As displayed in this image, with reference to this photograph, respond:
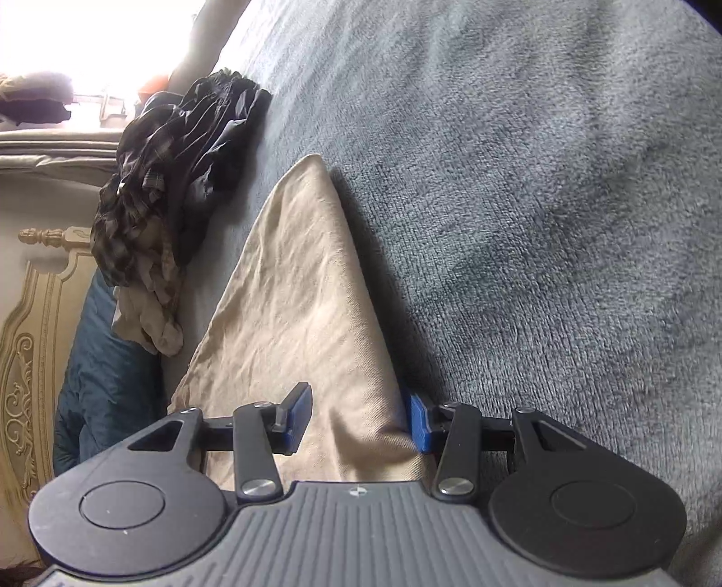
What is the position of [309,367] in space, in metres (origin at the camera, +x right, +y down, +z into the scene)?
(-0.027, 0.031, 0.182)

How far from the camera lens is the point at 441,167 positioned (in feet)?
0.46

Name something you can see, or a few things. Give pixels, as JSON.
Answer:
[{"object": "carved headboard", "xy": [27, 361]}]

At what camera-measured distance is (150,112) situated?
0.42 metres

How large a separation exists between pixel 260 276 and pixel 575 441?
219 mm

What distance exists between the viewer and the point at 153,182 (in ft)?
1.30

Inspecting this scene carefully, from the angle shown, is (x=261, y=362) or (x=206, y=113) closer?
(x=261, y=362)

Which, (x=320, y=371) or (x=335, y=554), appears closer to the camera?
(x=335, y=554)

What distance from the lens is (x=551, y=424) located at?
74mm

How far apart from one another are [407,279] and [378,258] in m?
0.02

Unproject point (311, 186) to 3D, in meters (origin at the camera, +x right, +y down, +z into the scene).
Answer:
(-0.029, -0.074, 0.190)

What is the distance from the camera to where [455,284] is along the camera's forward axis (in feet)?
0.44

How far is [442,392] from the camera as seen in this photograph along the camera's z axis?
14.0cm

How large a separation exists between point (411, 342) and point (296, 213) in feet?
0.35

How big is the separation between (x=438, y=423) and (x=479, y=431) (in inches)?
0.66

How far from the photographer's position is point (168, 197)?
1.374ft

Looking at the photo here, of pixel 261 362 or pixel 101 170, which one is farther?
pixel 101 170

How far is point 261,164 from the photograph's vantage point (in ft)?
0.97
